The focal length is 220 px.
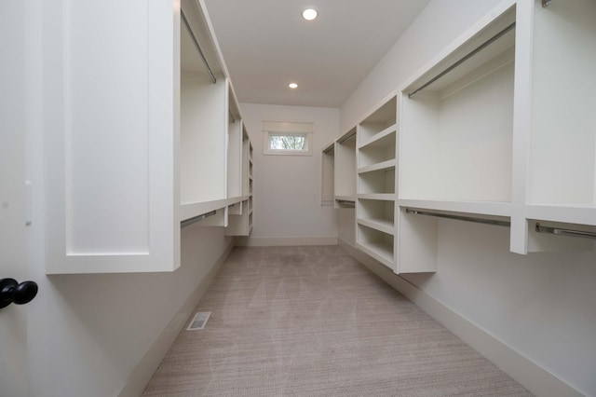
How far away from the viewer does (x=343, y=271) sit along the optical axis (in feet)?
8.86

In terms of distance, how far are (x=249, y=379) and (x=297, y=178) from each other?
3258mm

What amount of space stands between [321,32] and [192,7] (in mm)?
1651

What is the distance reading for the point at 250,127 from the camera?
3891 millimetres

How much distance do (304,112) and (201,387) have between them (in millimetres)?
3920

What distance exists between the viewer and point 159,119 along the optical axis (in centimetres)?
67

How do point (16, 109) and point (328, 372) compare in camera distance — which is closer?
point (16, 109)

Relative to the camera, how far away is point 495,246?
1270 millimetres

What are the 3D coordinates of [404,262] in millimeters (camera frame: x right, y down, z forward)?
(770, 461, 1588)

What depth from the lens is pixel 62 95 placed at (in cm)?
63

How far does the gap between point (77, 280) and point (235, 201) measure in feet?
3.54

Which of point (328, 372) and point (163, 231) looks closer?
point (163, 231)

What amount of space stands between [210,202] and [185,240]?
678mm

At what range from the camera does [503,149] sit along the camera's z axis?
48.3 inches

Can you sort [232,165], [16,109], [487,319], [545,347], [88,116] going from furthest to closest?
1. [232,165]
2. [487,319]
3. [545,347]
4. [88,116]
5. [16,109]

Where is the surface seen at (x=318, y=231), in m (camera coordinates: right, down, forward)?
(0.38, 0.62, 4.12)

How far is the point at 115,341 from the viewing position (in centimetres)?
90

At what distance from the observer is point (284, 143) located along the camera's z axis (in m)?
4.11

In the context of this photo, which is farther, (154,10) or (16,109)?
(154,10)

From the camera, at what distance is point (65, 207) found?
2.10ft

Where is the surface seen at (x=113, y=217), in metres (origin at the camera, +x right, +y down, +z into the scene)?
(-0.56, 0.06, 0.67)

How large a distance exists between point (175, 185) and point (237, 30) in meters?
2.17

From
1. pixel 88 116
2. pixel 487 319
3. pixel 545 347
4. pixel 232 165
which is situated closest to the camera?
pixel 88 116
